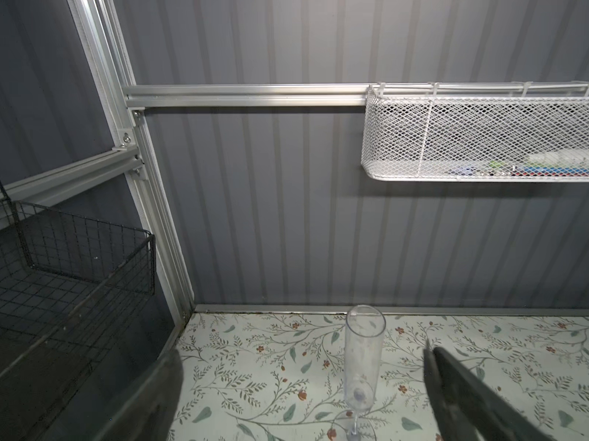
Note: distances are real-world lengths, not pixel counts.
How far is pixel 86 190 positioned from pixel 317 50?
42.3cm

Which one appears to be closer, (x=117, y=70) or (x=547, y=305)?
(x=117, y=70)

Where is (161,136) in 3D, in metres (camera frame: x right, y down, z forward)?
(-0.257, -0.153, 0.489)

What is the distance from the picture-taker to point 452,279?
0.59 meters

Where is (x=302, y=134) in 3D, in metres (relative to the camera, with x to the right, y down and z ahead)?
(0.016, -0.152, 0.467)

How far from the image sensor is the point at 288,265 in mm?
606

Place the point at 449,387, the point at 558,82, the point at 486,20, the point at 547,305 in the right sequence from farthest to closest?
the point at 547,305 > the point at 558,82 > the point at 486,20 > the point at 449,387

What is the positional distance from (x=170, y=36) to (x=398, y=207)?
509mm

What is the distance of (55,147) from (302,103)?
363mm

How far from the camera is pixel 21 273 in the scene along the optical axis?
0.976ft

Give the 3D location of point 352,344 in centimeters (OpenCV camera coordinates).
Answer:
(6.8, 13.5, 28.6)

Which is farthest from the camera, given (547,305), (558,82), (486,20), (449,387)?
(547,305)

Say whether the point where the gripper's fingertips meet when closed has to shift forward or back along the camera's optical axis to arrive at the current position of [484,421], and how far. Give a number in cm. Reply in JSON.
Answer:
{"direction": "back", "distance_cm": 3.3}

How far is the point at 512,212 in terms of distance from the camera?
0.50 meters

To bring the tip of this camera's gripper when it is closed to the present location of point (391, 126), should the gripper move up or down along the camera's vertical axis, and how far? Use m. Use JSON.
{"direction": "up", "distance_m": 0.172}

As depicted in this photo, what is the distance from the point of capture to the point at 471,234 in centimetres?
53.3

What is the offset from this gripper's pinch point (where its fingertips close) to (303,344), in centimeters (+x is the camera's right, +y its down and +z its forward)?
(1.7, 20.1, 44.4)

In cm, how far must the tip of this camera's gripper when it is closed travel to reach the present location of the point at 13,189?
39.2

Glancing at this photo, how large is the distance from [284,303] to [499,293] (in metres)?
0.54

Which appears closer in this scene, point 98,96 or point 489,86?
point 489,86

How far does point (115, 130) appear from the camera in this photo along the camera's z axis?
1.473ft

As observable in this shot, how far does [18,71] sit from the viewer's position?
31.2 centimetres

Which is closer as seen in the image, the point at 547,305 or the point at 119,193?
the point at 119,193

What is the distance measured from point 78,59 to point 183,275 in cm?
43.2

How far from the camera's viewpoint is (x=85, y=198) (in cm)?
39.6

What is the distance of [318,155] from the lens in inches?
18.95

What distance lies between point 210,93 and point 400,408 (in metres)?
0.61
